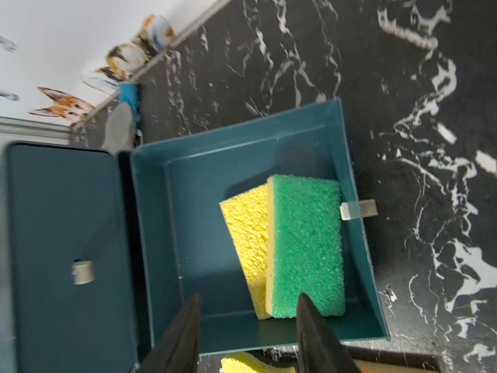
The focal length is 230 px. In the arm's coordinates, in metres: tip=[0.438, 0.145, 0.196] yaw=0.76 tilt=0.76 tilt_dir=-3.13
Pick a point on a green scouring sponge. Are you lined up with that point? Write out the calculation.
Green scouring sponge: pixel (304, 243)
Going straight down, the gripper lands at: (340, 237)
Offset right in the image ≈ -0.026 m
Offset up in the image ≈ -0.004 m
Image right, in the arm's axes = (cos(yaw), sin(yaw)) = (cos(0.76), sin(0.76)) = (0.725, 0.689)
Image up, in the arm's axes = (-sin(yaw), cos(yaw)) = (-0.689, 0.725)
Move = offset right × image right + offset up × image up = -0.026 × (0.725, 0.689) + (-0.004) × (-0.689, 0.725) = (-0.016, -0.021) m
Goal = tip + move = (0.438, 0.145) + (-0.016, -0.021) = (0.422, 0.124) m
Length of the move = √((-0.016)² + (-0.021)²) = 0.026 m
Lined up (within 0.02 m)? 0.026 ≥ 0.02, so no
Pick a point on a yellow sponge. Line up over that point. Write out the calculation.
Yellow sponge: pixel (244, 209)
Going straight down, the gripper lands at: (340, 237)
Offset right in the image ≈ -0.088 m
Offset up in the image ≈ 0.023 m
Image right, in the arm's axes = (cos(yaw), sin(yaw)) = (cos(0.76), sin(0.76)) = (0.725, 0.689)
Image up, in the arm's axes = (-sin(yaw), cos(yaw)) = (-0.689, 0.725)
Move = offset right × image right + offset up × image up = -0.088 × (0.725, 0.689) + 0.023 × (-0.689, 0.725) = (-0.080, -0.044) m
Goal = tip + move = (0.438, 0.145) + (-0.080, -0.044) = (0.358, 0.101) m
Length of the move = √((-0.080)² + (-0.044)²) = 0.091 m
Lined up to begin with (within 0.02 m)? 0.091 ≥ 0.02, so no
